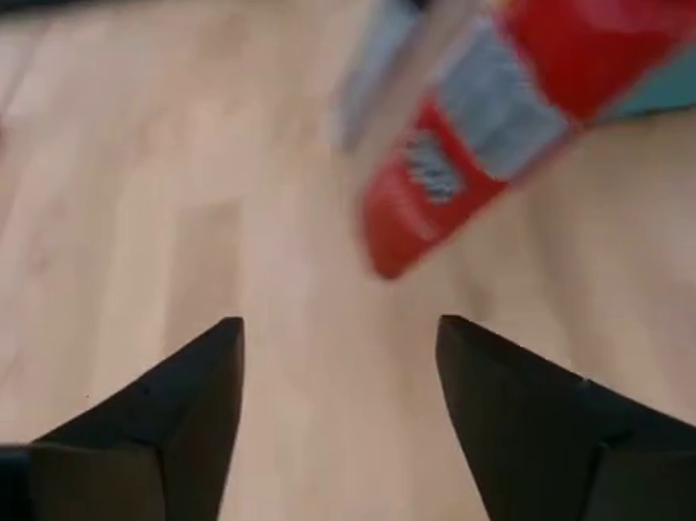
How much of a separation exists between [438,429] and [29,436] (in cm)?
23.8

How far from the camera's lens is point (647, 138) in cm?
36.3

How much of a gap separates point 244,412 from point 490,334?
220mm

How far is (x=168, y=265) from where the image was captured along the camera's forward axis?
34.0 centimetres

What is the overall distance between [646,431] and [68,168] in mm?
429

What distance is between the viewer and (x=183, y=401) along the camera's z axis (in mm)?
67

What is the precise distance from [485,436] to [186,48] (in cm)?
46.0

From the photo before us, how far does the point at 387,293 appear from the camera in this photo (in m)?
0.32

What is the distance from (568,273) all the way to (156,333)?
0.25 meters

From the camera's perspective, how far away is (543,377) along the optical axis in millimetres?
79

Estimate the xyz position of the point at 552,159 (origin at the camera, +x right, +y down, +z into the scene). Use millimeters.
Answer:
(137, -69, 361)

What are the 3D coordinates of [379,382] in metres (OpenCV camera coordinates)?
(0.017, 0.068, 0.292)

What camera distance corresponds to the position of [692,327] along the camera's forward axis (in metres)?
0.30

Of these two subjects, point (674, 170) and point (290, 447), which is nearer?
point (290, 447)

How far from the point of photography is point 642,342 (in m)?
0.29

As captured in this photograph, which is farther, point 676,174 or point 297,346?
point 676,174

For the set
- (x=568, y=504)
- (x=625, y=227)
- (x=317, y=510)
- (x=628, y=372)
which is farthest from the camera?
(x=625, y=227)

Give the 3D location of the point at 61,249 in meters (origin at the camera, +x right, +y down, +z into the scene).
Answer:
(-0.209, -0.008, 0.354)

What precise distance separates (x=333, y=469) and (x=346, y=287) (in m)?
0.11

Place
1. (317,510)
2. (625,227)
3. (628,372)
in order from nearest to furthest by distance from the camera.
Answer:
(317,510) → (628,372) → (625,227)

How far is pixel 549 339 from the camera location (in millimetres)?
298

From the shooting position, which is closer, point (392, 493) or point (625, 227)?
point (392, 493)

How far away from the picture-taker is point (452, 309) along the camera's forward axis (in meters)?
0.31
